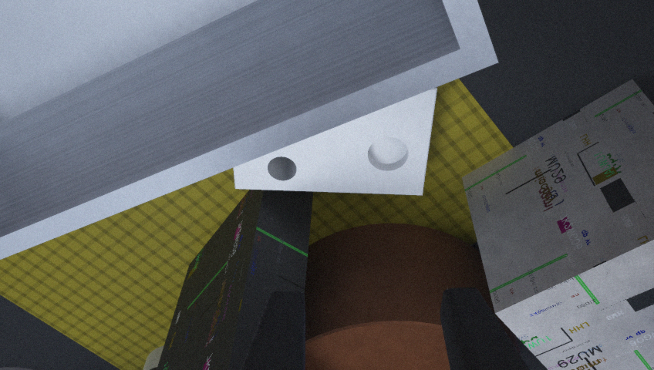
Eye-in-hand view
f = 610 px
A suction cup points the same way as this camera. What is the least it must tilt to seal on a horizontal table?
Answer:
36°
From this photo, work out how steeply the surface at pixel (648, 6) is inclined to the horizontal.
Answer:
0°
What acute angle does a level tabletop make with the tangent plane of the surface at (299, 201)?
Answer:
90°
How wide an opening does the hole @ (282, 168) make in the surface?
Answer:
12 millimetres
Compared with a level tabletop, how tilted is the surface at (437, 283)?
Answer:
90°
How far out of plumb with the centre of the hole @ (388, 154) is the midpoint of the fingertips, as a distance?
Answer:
47 millimetres
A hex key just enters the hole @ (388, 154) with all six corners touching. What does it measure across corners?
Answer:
16 millimetres
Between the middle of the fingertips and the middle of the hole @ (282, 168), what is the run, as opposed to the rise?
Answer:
62 millimetres
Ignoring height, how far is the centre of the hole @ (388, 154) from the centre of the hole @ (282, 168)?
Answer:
43 millimetres
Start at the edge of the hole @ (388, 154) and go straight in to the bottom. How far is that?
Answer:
5 millimetres
